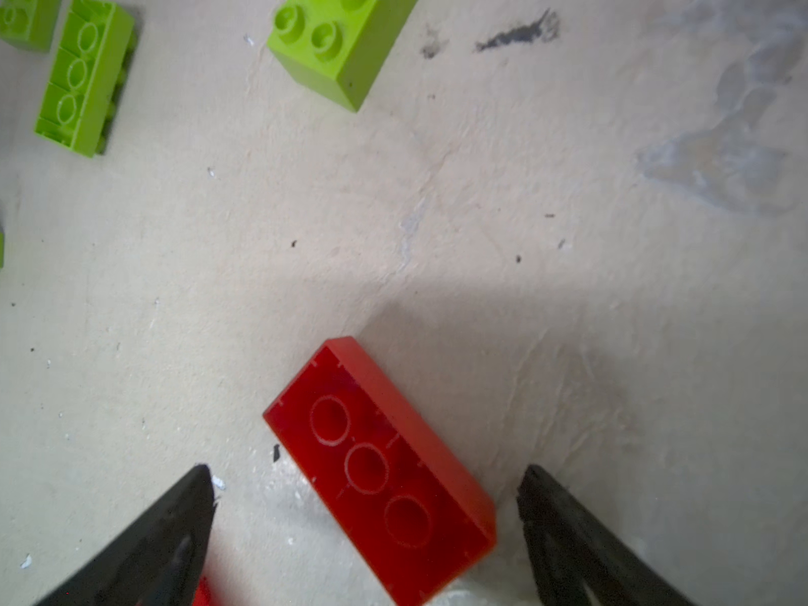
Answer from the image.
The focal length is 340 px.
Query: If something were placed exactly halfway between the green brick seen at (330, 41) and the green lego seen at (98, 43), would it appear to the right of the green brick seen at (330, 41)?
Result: no
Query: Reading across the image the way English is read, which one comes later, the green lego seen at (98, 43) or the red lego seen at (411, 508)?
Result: the red lego
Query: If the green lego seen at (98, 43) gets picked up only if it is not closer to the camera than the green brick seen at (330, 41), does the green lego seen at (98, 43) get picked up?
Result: yes
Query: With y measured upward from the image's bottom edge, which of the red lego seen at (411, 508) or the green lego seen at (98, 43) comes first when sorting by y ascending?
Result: the red lego
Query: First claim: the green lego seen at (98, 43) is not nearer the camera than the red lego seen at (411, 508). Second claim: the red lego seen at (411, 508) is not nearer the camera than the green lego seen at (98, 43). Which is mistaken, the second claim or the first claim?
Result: the second claim
